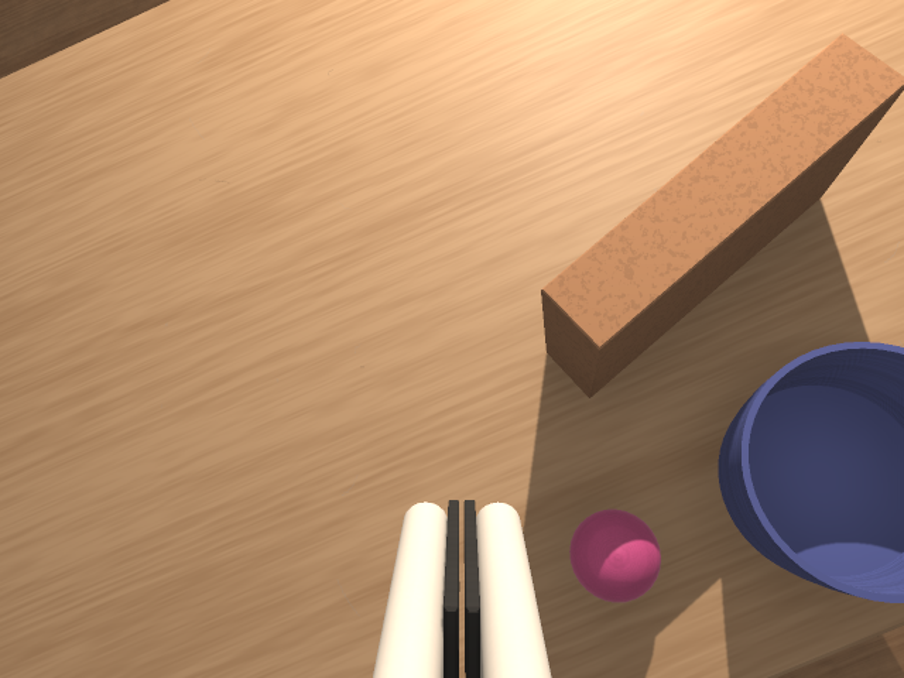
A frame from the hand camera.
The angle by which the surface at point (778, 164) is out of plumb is 90 deg.
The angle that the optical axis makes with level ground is 72 deg.
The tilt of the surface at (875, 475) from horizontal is 0 deg.
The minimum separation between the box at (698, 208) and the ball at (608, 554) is 60 mm.
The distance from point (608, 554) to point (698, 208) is 157 mm.
